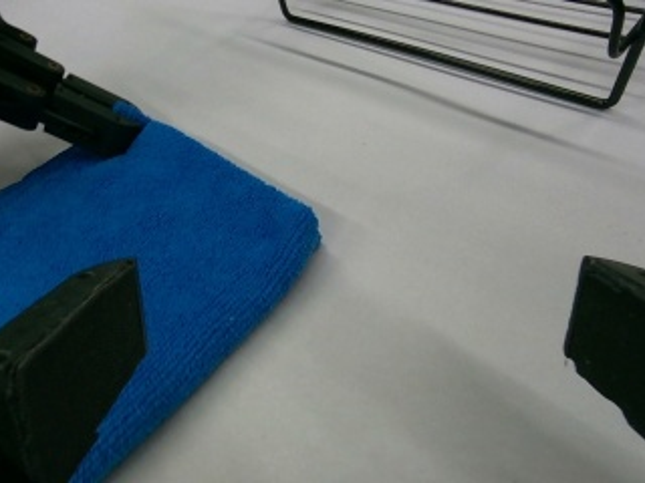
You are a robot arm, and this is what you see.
<question>Between the surface at (x=512, y=238) and the surface at (x=222, y=55), how much farther out is the latter?</question>
<answer>11.6 cm</answer>
<question>Depth-wise, which is further back, the surface at (x=154, y=314) or the cloth seen at (x=138, y=242)?</question>
<answer>the cloth seen at (x=138, y=242)</answer>
<question>Between the worktop seen at (x=450, y=250) and the surface at (x=17, y=83), which is further from where the shot was taken?</question>
<answer>the surface at (x=17, y=83)</answer>
<question>the surface at (x=440, y=449) further than 7.2 cm from cam
(yes/no)</question>
<answer>yes</answer>
<question>What's the distance between the cloth seen at (x=138, y=242) and the worktop seen at (x=450, y=250)?</question>
<answer>12.5 cm</answer>
<question>distance from camera to the surface at (x=111, y=296)?</question>
<answer>7.7 cm</answer>
